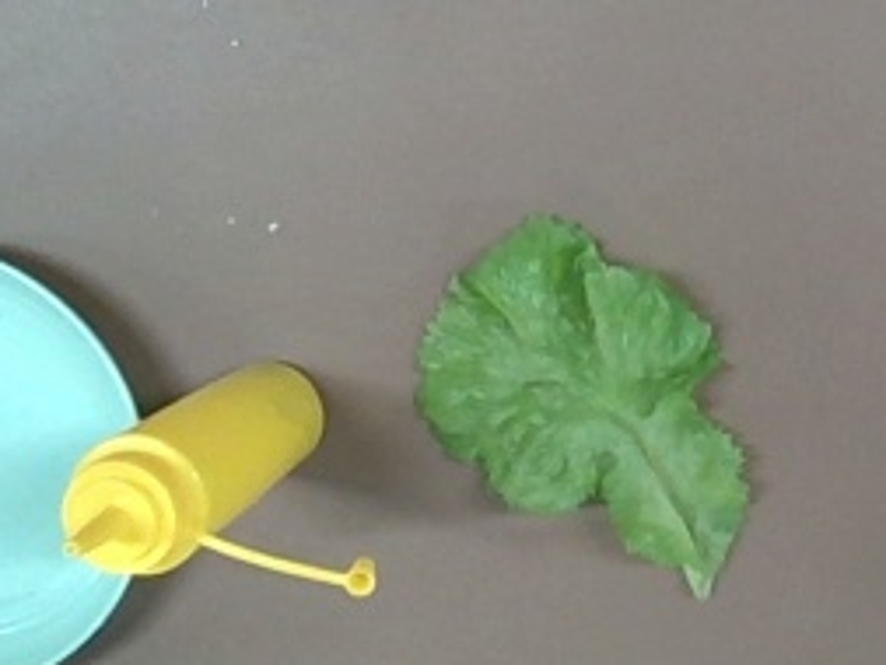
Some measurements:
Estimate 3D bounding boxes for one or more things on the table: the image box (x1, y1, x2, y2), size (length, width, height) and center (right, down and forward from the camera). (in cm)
- green lettuce leaf: [420, 217, 749, 598]; [15.0, 10.9, 2.6]; [6.5, 2.5, 55.3] cm

